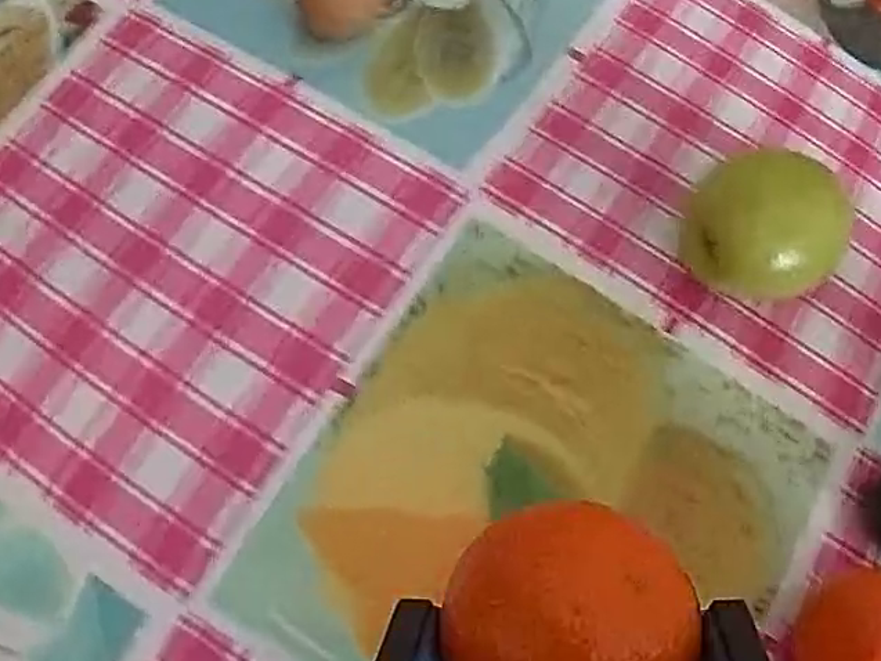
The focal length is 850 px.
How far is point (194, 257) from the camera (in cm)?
19.5
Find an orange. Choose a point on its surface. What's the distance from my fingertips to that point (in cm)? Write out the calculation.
Where the fingertips would meet: pixel (562, 630), depth: about 13.1 cm
Orange: pixel (570, 616), depth: about 10.5 cm
Ahead = object depth - fingertip depth = 10.5 - 13.1 = -2.6 cm
Right of the fingertips: about 0.1 cm
Down from the fingertips: about -0.9 cm
Distance = sqrt(ahead^2 + right^2 + down^2) = sqrt((-2.6)^2 + 0.1^2 + (-0.9)^2) = 2.8 cm
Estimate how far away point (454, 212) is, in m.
0.21
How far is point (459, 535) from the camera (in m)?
0.19
